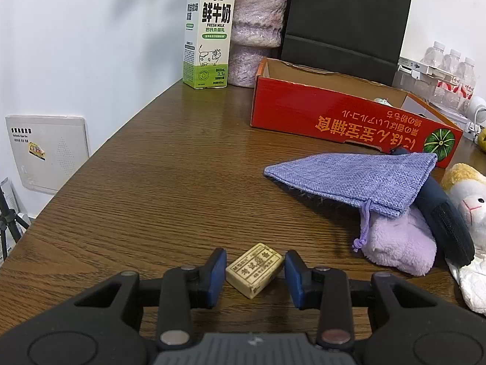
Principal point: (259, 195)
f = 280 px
pos of the printed eraser relative to cam, x right, y down, z forward, in cm
Answer:
-0.1, 4.5, 15.0
